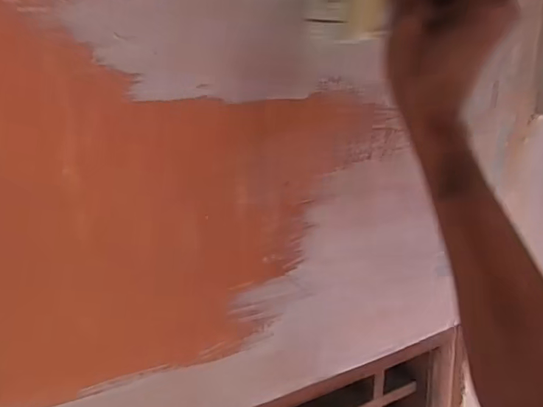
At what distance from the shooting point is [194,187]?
362 mm

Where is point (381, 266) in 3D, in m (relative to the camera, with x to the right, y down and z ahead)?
(0.113, 0.066, 0.482)

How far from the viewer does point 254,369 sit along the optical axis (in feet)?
1.42

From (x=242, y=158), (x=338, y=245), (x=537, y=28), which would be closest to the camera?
(x=242, y=158)

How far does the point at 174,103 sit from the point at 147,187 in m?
0.07

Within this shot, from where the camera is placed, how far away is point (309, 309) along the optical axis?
45.5 centimetres

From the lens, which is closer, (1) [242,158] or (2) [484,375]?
(2) [484,375]

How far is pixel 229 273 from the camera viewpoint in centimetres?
39.8

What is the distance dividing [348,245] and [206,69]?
0.728 feet

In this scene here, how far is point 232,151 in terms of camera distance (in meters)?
0.37

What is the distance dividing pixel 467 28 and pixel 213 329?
29.5cm

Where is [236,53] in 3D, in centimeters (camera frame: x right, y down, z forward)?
(-2.8, -11.6, 36.1)

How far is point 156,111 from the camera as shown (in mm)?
332

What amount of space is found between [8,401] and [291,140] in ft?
0.99

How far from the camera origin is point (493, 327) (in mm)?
269

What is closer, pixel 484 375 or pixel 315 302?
pixel 484 375

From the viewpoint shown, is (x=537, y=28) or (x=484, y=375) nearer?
(x=484, y=375)

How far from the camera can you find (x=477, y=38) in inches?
10.80

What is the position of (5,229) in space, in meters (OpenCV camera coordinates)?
(-0.178, 0.018, 0.296)

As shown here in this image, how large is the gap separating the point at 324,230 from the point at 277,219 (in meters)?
0.06

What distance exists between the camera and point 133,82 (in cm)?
32.0

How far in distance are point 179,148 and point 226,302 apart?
0.14 meters

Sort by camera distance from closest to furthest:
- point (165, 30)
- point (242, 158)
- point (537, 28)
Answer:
point (165, 30) → point (242, 158) → point (537, 28)
